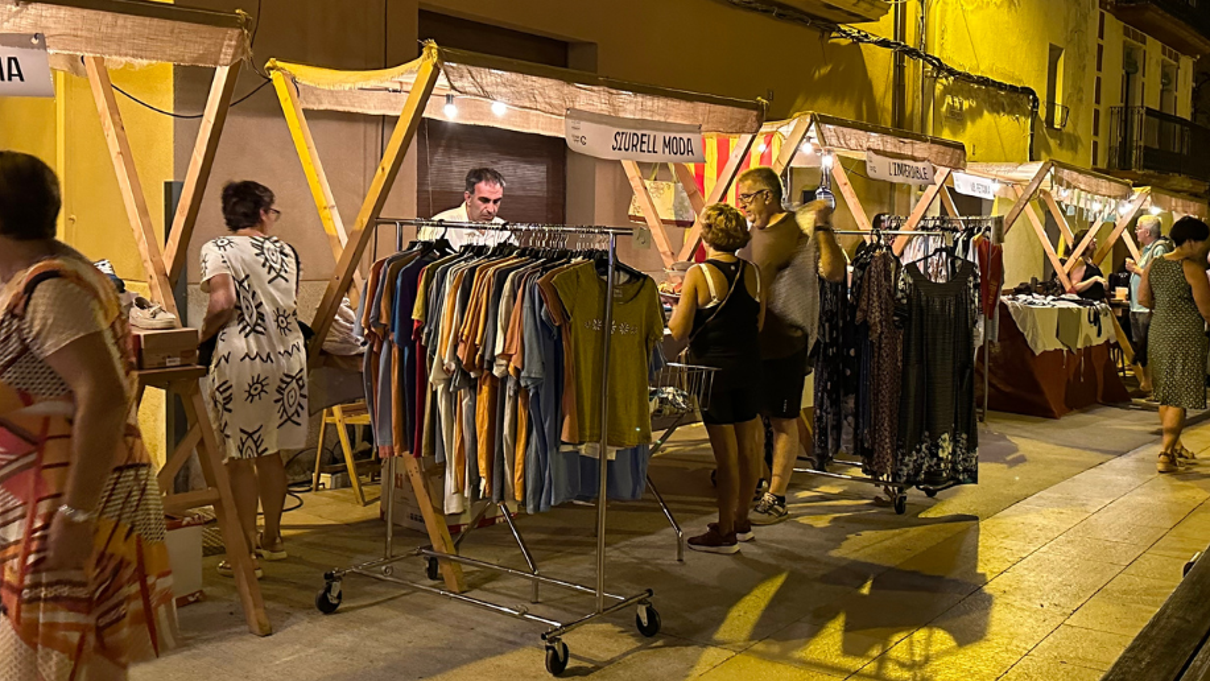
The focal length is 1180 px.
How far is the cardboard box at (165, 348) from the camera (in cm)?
419.5
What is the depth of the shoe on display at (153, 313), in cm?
449.0
